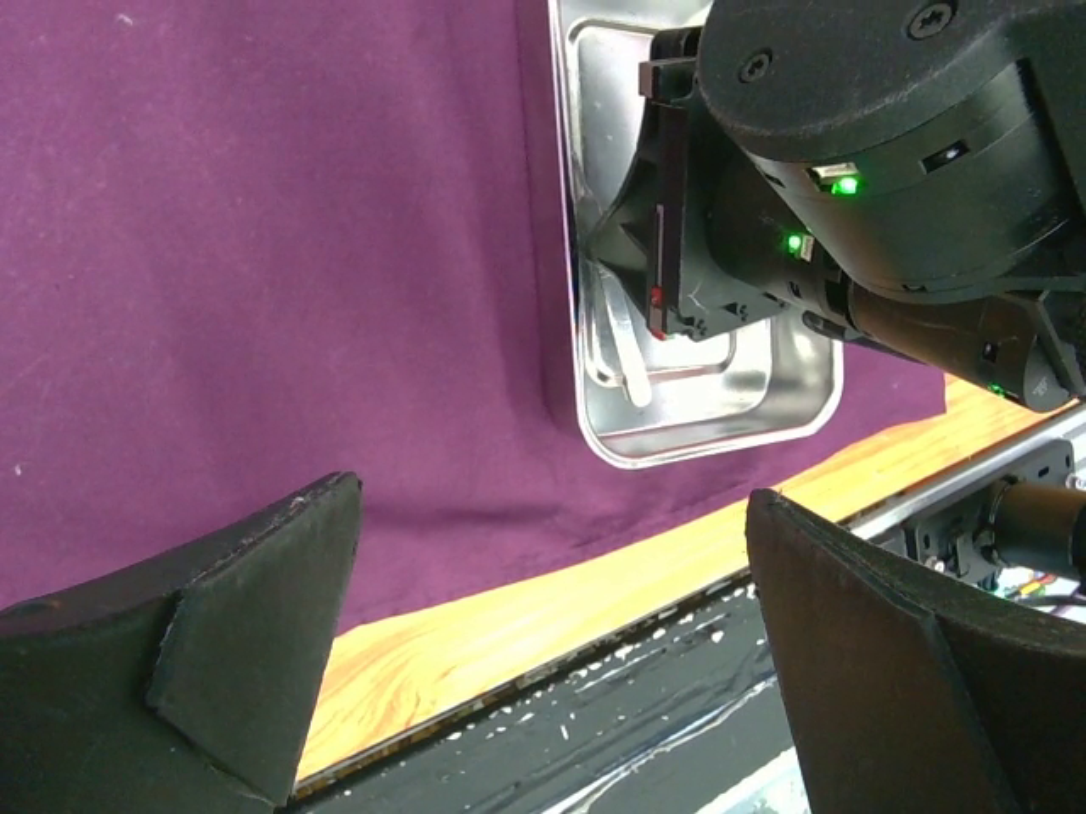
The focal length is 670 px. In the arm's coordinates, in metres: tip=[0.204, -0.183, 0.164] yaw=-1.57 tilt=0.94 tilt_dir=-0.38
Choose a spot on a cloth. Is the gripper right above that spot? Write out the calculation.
Cloth: pixel (268, 278)
Going straight down, the gripper lands at: (396, 444)
Offset right in the picture: about -0.052 m
Offset up in the picture: about 0.065 m
Picture right, in the arm's axes = (cos(yaw), sin(yaw)) = (cos(-1.57), sin(-1.57)) = (0.001, -1.000)
Picture up, in the arm's axes = (-sin(yaw), cos(yaw)) = (1.000, 0.001)
Move = offset right * picture right + offset up * picture up = -0.052 * (0.001, -1.000) + 0.065 * (1.000, 0.001) = (0.065, 0.052) m
New position = tip + move = (0.204, -0.183) + (0.065, 0.052) = (0.269, -0.131) m
Length of the move = sqrt(0.065^2 + 0.052^2) = 0.083 m
Lined up (within 0.02 m)? 0.083 >= 0.02, so no
